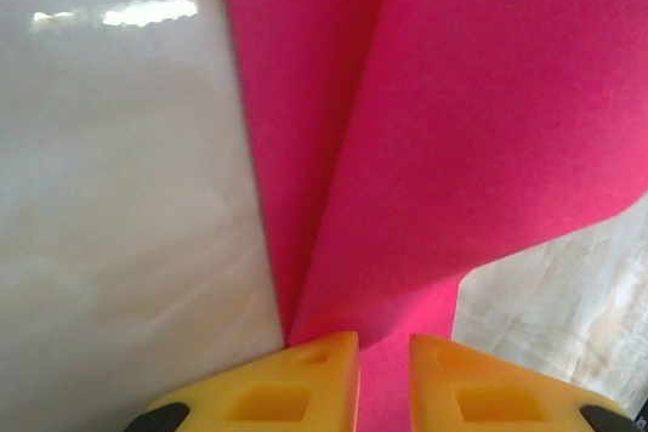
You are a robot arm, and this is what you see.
Which way is the pink paper sheet at pixel column 478, row 68 from the gripper, left or right?

right

In the gripper frame, how far must I translate up or down so I'm aligned with the pink paper sheet at pixel column 478, row 68, in meters?

up by 0.054 m

How far should I advance the hand so its fingertips are level with the pink paper sheet at pixel column 478, row 68, in meters?

0.011 m

